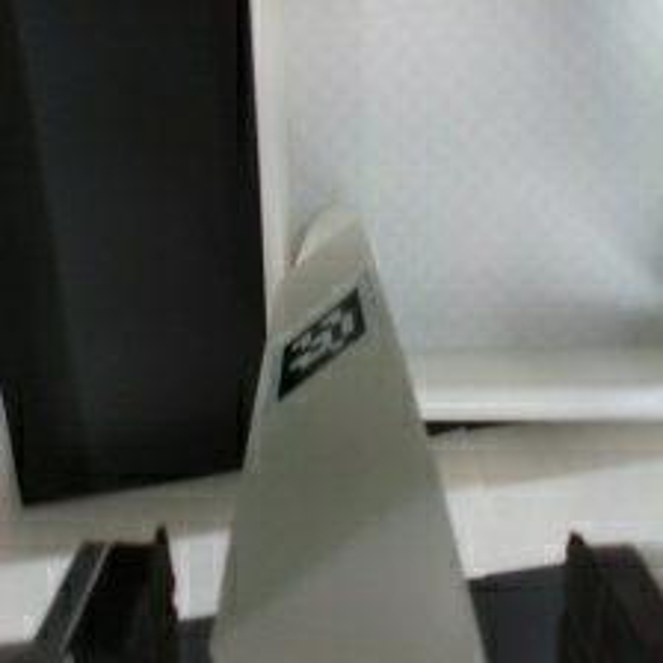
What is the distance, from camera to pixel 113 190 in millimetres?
193

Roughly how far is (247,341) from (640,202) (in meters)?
0.163

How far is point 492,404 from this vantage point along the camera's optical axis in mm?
188

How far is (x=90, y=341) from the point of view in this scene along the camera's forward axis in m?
0.204

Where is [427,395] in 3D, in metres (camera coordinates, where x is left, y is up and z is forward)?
(-0.037, -0.016, 0.188)

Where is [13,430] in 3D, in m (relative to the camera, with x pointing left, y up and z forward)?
(0.146, -0.027, 0.211)

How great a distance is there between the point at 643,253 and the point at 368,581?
0.178 meters

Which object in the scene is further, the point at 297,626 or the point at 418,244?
the point at 418,244

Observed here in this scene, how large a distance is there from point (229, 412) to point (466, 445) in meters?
0.101

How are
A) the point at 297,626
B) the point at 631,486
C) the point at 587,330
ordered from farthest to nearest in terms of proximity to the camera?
1. the point at 587,330
2. the point at 631,486
3. the point at 297,626

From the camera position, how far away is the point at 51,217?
19.5 centimetres

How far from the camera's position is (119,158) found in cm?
19.1

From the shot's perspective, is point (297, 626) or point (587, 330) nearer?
point (297, 626)

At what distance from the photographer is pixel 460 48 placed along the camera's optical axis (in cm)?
17.9

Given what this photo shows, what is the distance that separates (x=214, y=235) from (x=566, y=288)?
0.477ft

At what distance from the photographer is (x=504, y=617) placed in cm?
21.8

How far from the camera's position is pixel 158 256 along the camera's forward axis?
197 mm

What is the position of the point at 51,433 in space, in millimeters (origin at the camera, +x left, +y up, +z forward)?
(128, -27, 211)

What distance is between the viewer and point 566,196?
187 millimetres

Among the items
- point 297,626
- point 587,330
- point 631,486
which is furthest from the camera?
point 587,330

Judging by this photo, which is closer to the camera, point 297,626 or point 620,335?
point 297,626

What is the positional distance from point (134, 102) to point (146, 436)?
81mm

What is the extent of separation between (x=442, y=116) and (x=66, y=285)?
16.1 centimetres
